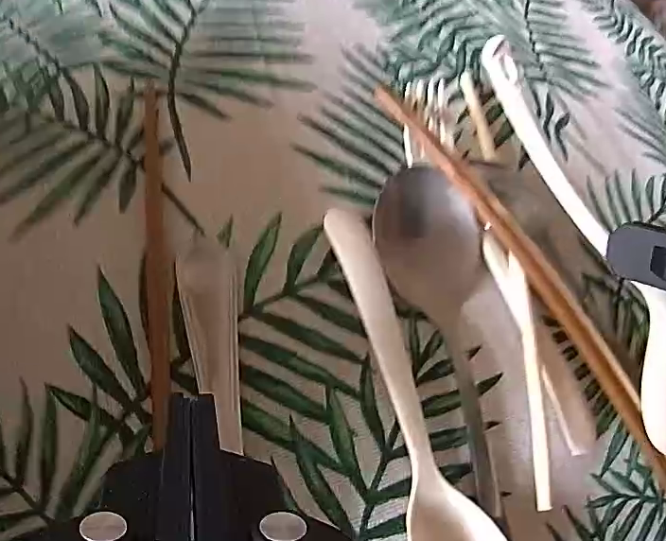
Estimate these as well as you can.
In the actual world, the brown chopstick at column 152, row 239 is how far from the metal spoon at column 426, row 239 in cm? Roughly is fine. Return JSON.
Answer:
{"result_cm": 9}
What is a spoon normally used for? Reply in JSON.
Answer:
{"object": "spoon", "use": "scooping, stirring and eating food"}
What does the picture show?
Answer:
A black gripper is above assorted utensils, including spoons and wooden chopsticks, lying on a cloth with a green leaf pattern.
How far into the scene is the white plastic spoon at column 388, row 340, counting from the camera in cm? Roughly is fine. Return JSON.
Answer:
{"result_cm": 18}
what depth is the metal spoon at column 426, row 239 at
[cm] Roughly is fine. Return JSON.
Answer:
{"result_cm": 20}
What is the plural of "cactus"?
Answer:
Cacti or cactuses
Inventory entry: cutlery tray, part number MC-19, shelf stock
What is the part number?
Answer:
MC-19
